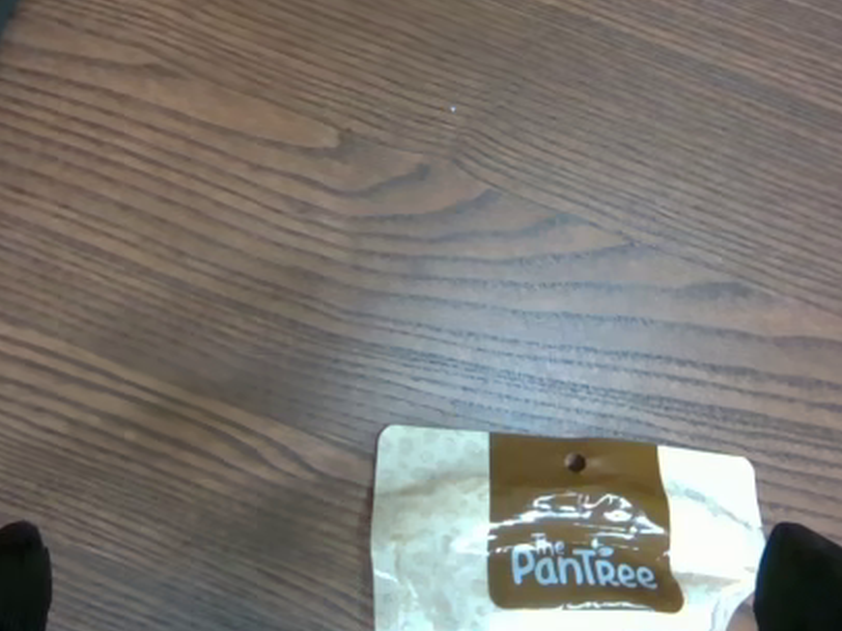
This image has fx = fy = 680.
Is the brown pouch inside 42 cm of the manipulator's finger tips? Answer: yep
